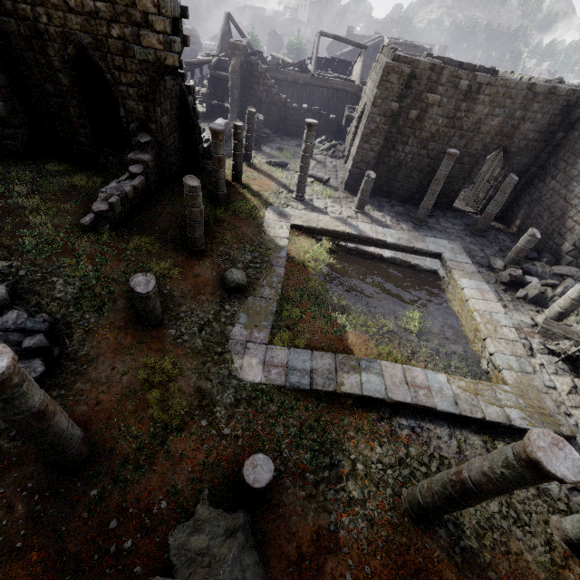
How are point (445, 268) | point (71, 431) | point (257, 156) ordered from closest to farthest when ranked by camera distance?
point (71, 431) → point (445, 268) → point (257, 156)

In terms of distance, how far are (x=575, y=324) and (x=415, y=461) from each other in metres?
10.3

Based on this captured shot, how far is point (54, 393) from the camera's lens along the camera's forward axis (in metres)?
6.12

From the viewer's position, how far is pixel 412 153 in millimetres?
16703

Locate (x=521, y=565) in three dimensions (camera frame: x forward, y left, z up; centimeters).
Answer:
(576, -460, -548)

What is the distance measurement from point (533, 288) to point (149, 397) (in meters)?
15.1

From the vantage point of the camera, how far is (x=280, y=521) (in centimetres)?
553

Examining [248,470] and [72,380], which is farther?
[72,380]

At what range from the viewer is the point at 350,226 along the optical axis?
14188 mm

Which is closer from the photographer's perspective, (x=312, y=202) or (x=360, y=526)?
(x=360, y=526)

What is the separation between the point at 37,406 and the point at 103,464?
2354mm

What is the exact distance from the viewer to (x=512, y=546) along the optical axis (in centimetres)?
600

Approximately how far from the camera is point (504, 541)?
237 inches

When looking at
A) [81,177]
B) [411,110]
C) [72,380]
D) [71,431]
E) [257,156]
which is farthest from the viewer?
[257,156]

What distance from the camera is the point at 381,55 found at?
16.2 meters

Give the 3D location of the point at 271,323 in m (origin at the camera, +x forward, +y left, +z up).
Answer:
(9.18, 0.59, -1.08)

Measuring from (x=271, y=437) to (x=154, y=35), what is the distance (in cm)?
1220

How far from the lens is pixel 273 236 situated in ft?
41.7

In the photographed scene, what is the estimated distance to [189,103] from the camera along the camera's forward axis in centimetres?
1317

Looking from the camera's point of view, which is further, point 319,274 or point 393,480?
point 319,274

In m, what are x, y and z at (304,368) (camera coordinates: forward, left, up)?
(8.10, -0.39, -2.19)

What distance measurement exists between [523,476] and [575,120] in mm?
19364

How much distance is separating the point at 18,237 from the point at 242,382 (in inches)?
292
